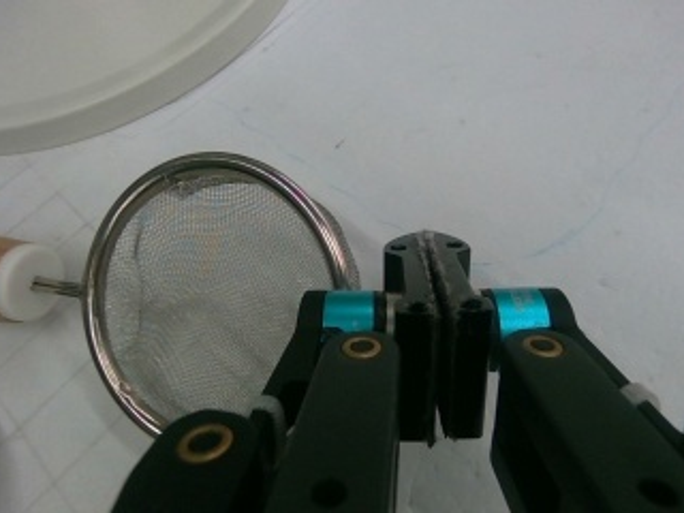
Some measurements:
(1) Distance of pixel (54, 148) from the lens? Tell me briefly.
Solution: About 16.7 cm.
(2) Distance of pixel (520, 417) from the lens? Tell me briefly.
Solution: About 6.3 cm.
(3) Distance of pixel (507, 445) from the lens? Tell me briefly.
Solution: About 6.9 cm.
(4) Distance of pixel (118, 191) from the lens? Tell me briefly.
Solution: About 15.2 cm.
